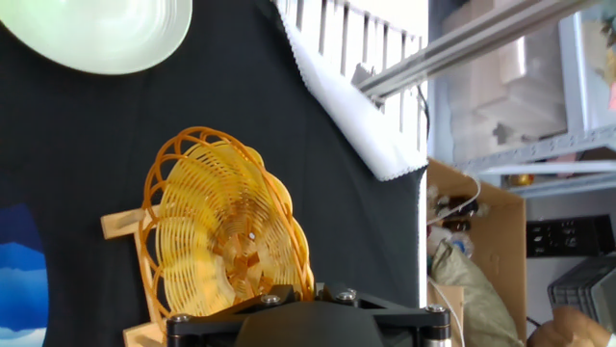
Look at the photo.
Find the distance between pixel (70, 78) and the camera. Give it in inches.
17.1

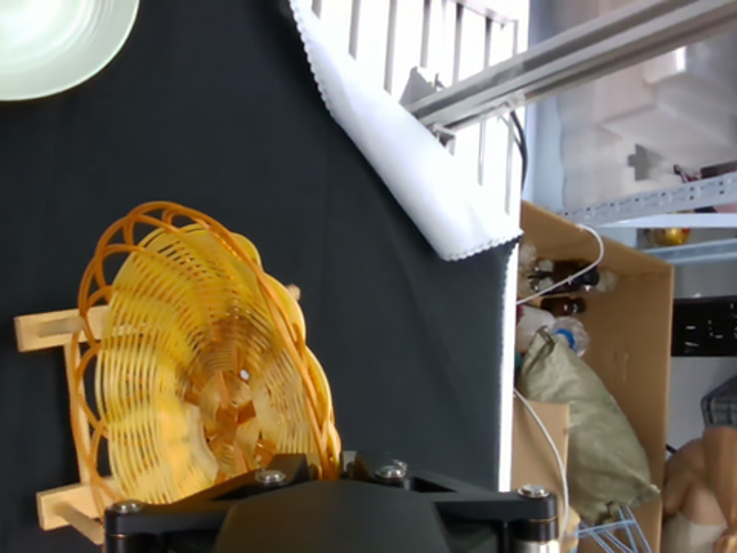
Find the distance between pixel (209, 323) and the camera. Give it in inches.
9.6

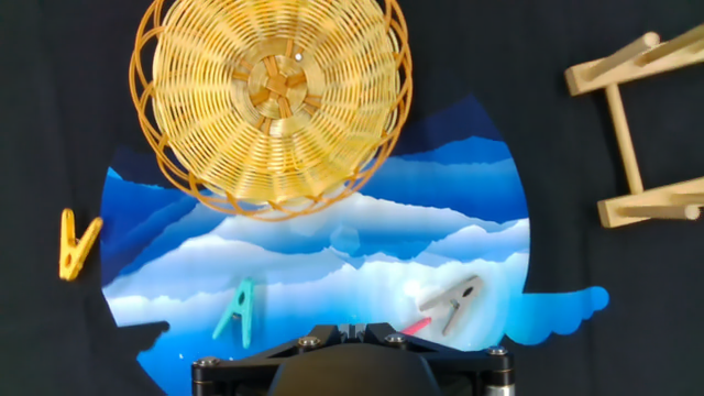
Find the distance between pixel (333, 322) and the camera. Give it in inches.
16.6

